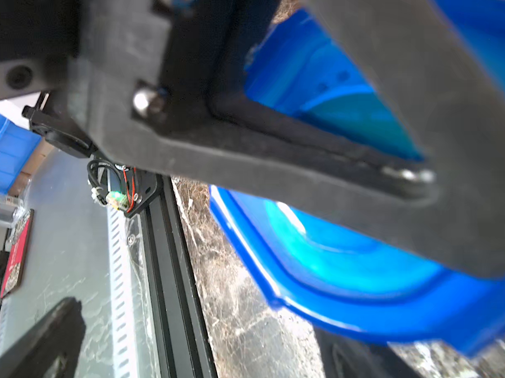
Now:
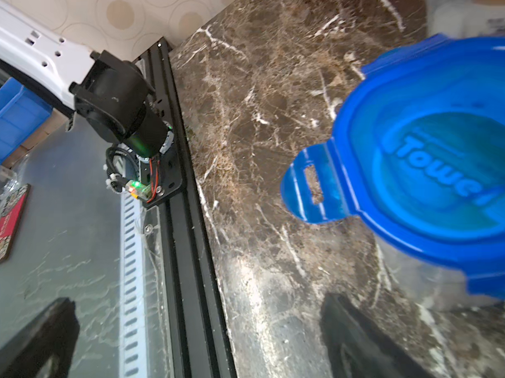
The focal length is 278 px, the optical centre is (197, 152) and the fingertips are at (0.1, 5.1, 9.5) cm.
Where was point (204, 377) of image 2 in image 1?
out of view
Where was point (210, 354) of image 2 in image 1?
[194, 365]
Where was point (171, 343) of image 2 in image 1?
[158, 356]
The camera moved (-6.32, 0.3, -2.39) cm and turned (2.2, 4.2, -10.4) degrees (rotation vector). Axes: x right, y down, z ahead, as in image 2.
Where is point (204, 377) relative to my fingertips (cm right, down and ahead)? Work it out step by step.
Match in image 1: out of view, so can't triangulate
Estimated depth ≈ 24.6 cm
Right of the camera ≈ 0.6 cm
Down from the camera ≈ 18.7 cm
From the fingertips = (right, down, depth) − fingertips = (0.6, 18.7, 24.6) − (0.1, 5.1, 9.5) = (0.5, 13.6, 15.1) cm
Would closing now pinch that exact spot? no
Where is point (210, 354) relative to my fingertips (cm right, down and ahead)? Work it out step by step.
Match in image 1: (194, 365)
Lens distortion: small
Corrected for the turn = (194, 365) rotated by (-2.2, -4.2, 10.4) degrees = (132, 378)
Disparity in x = 132 − 210 = -78 px
Pixels from centre = 132 − 197 = -65 px
Depth = (focal length × move right − pixels from centre × move ahead) / disparity = (278 × (-6.32) − (-65) × (-2.39)) / (-78) = (-1756.96 − 155.35) / (-78) = -1912.31 / (-78) = 24.5 cm
Right of the camera ≈ 1.1 cm
Down from the camera ≈ 16.6 cm
From the fingertips = (right, down, depth) − fingertips = (1.1, 16.6, 24.5) − (0.1, 5.1, 9.5) = (1.0, 11.5, 15.0) cm
Would closing now pinch that exact spot? no
